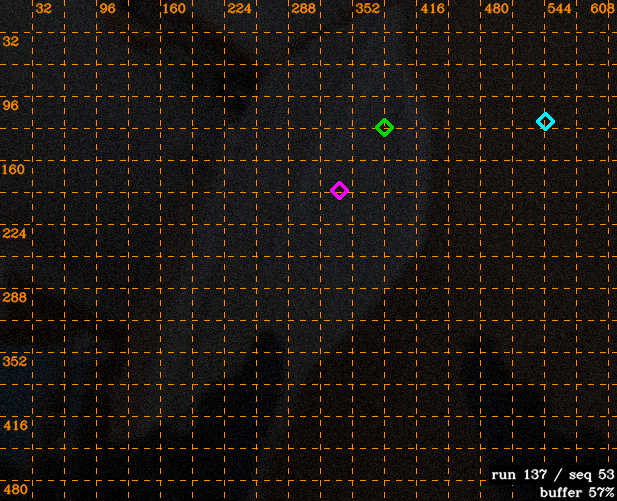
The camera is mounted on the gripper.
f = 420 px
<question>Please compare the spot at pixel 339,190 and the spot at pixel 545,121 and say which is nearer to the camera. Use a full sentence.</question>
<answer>Of the spot at pixel 545,121 and the spot at pixel 339,190, the one nearer the lens is the spot at pixel 545,121.</answer>
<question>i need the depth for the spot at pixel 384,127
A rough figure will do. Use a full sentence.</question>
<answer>Along the camera's viewing axis, the spot at pixel 384,127 is 270 millimeters out.</answer>
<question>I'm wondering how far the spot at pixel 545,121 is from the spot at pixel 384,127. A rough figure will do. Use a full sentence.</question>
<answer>A straight line from the spot at pixel 384,127 to the spot at pixel 545,121 would be 119 millimeters long.</answer>
